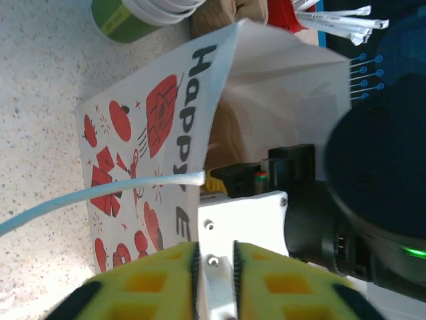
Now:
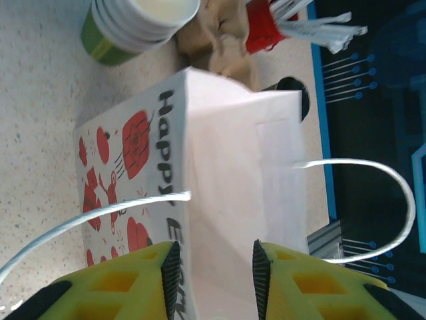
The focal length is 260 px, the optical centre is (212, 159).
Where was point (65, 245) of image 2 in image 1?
[64, 237]
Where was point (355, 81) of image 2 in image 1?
[362, 81]
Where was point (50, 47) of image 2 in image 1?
[56, 15]
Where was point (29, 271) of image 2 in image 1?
[23, 265]
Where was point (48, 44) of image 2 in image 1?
[55, 12]
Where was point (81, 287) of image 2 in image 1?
on the gripper
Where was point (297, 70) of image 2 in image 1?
hidden
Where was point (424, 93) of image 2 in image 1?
out of view
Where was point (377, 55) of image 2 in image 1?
[386, 56]
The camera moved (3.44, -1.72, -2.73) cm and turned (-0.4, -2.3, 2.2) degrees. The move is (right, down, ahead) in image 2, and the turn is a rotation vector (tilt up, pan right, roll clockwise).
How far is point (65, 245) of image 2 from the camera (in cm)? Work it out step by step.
In image 1: (64, 237)
Lens distortion: small
With the camera's turn undone = (64, 237) rotated by (0.4, 2.3, -2.2) degrees = (81, 239)
Parallax in x = 81 - 65 = 16 px
Pixels from centre = 81 - 212 = -131 px
Depth = (focal length * move right - pixels from centre * move ahead) / parallax = (260 * 3.44 - (-131) * (-2.73)) / 16 = (894.4 - 357.63) / 16 = 536.77 / 16 = 33.5 cm
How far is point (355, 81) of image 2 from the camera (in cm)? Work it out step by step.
In image 1: (362, 81)
Lens distortion: small
With the camera's turn undone = (362, 81) rotated by (0.4, 2.3, -2.2) degrees = (373, 71)
Parallax in x = 373 - 355 = 18 px
Pixels from centre = 373 - 212 = 161 px
Depth = (focal length * move right - pixels from centre * move ahead) / parallax = (260 * 3.44 - 161 * (-2.73)) / 18 = (894.4 - (-439.53)) / 18 = 1333.93 / 18 = 74.1 cm
